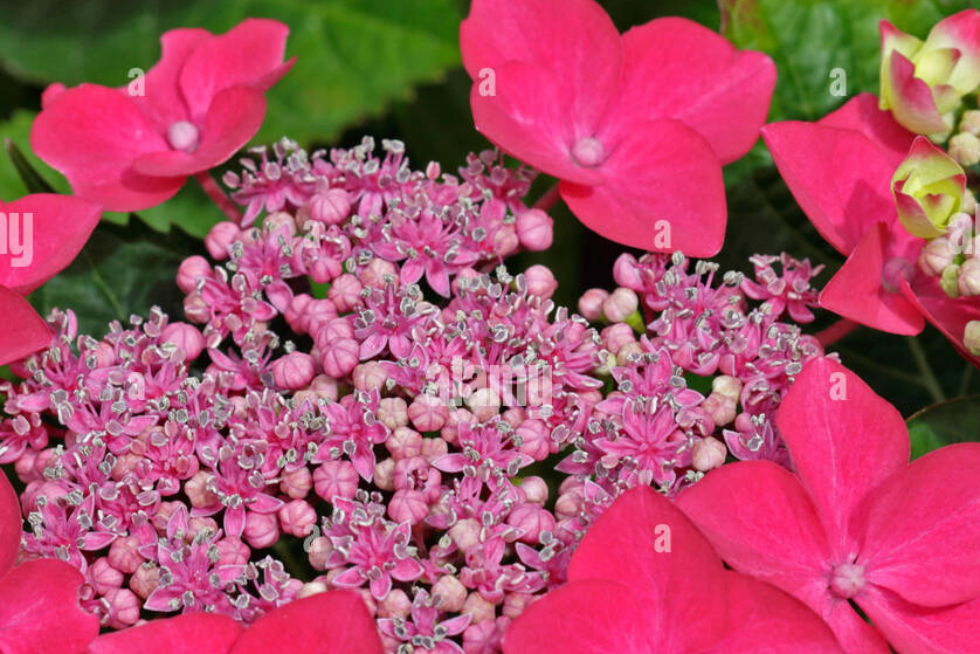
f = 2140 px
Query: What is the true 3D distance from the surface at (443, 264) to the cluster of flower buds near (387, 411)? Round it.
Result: The 3D distance between the surface at (443, 264) and the cluster of flower buds near (387, 411) comes to 0.02 metres.
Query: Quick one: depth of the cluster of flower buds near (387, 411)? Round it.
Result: From where the picture was taken, the cluster of flower buds near (387, 411) is about 0.25 metres away.
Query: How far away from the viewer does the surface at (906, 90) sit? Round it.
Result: The camera is separated from the surface at (906, 90) by 0.26 metres.
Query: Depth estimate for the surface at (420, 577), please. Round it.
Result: The surface at (420, 577) appears at a camera distance of 0.24 metres.
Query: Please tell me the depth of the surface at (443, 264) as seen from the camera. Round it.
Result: The distance between the lens and the surface at (443, 264) is 0.26 metres.
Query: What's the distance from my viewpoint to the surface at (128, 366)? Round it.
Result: Along the camera's viewing axis, the surface at (128, 366) is 0.26 metres out.
